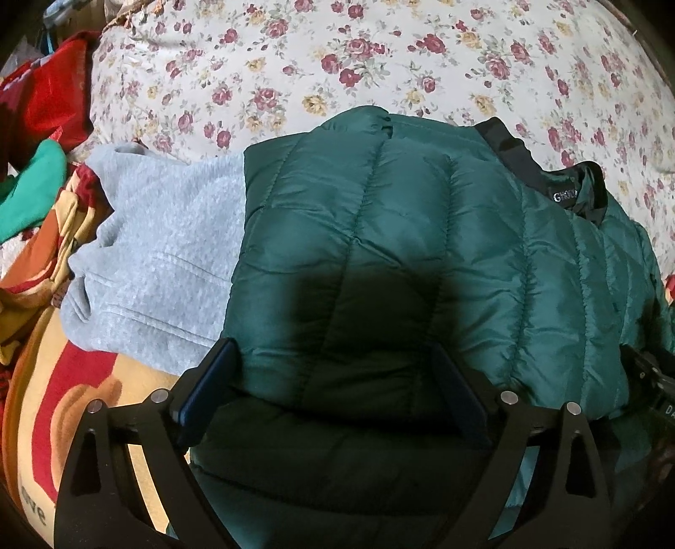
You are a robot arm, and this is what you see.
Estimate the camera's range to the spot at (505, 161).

Roughly 0.159 m

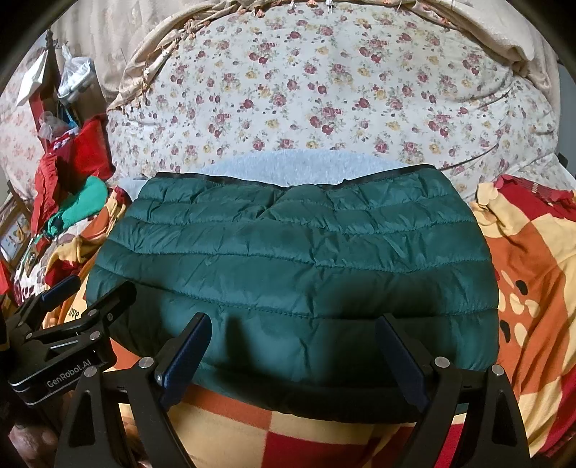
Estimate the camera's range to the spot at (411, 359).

Roughly 0.070 m

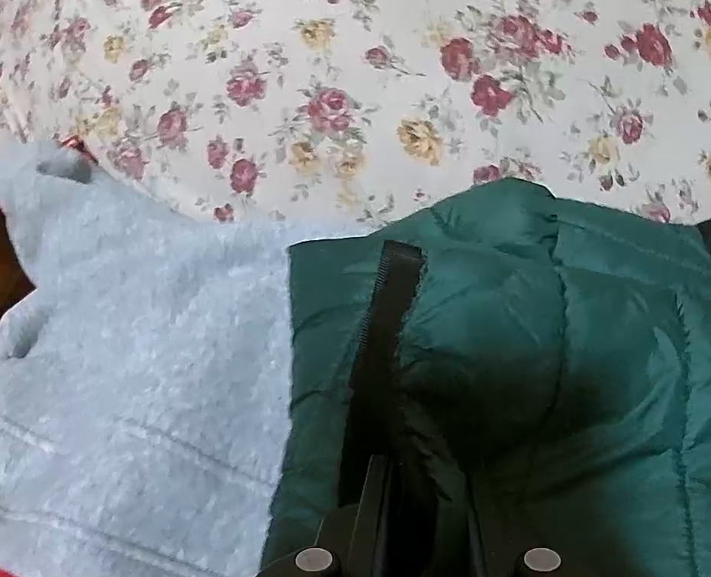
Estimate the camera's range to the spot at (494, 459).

Roughly 0.129 m

